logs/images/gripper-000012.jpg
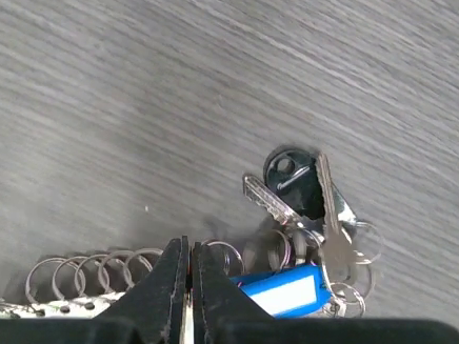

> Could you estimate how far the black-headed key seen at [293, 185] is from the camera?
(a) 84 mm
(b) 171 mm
b
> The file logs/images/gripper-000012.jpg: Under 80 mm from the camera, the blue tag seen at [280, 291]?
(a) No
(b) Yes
a
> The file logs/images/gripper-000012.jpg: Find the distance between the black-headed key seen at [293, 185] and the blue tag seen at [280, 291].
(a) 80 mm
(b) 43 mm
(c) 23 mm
b
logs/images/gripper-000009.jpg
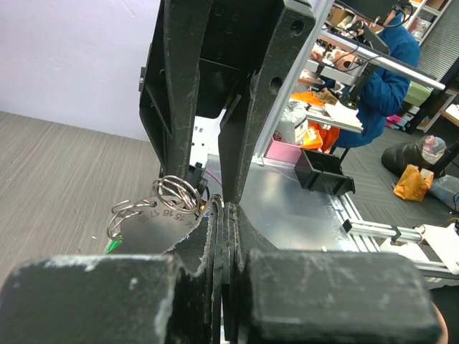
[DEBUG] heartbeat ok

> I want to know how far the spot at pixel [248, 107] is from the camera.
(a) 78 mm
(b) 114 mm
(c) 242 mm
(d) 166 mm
d
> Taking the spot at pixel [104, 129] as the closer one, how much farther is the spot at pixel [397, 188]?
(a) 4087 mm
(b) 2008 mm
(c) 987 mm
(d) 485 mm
b
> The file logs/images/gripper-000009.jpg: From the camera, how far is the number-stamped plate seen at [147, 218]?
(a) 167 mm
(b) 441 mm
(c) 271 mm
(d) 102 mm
a
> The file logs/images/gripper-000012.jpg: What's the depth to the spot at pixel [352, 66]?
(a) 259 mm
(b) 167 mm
b
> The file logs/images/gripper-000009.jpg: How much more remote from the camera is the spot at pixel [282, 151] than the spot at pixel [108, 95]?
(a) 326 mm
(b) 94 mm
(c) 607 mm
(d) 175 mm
d
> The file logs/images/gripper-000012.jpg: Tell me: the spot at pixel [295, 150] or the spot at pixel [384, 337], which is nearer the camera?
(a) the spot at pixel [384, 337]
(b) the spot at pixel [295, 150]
a
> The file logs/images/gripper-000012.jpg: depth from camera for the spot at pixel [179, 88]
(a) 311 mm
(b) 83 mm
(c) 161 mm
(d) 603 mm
c
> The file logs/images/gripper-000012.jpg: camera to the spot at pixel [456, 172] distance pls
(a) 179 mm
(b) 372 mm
a
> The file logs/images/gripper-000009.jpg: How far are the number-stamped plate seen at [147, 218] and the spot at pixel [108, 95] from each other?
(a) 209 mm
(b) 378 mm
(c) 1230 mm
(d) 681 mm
d
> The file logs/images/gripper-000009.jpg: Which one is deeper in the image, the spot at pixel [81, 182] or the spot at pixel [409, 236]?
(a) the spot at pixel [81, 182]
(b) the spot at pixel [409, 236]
b
